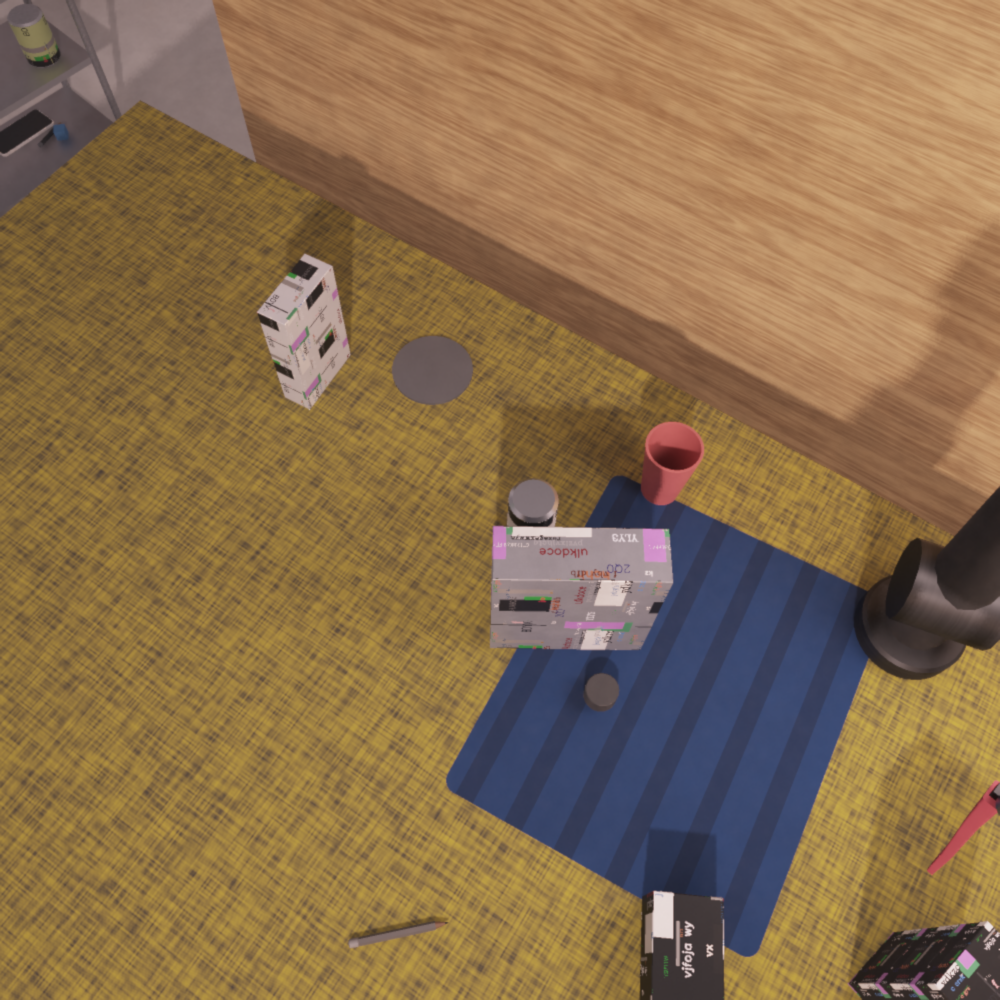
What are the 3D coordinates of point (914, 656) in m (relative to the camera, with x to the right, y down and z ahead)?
(0.452, 0.171, 1.046)

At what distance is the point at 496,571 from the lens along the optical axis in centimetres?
89.6

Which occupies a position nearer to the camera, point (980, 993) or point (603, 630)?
point (980, 993)

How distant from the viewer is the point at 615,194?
131.7 cm

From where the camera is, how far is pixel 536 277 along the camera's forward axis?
1.567 meters

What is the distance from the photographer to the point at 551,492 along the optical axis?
1017 millimetres

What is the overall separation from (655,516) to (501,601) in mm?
292

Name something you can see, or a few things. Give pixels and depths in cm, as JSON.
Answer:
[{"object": "coaster", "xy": [432, 370], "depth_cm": 123.9}, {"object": "cylinder", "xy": [601, 692], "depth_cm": 103.1}]

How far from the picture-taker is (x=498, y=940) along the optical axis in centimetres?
94.4

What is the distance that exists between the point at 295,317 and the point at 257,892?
1.993 ft

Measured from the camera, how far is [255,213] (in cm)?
135.7

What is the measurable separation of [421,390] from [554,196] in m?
0.387

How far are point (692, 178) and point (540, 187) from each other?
0.852 feet

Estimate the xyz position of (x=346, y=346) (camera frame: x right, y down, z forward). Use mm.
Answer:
(-197, -197, 1229)

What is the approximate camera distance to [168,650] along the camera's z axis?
106.9 centimetres

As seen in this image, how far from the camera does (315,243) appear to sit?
4.380 ft

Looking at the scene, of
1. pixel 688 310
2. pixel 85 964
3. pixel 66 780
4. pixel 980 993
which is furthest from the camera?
pixel 688 310

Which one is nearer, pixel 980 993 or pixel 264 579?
pixel 980 993
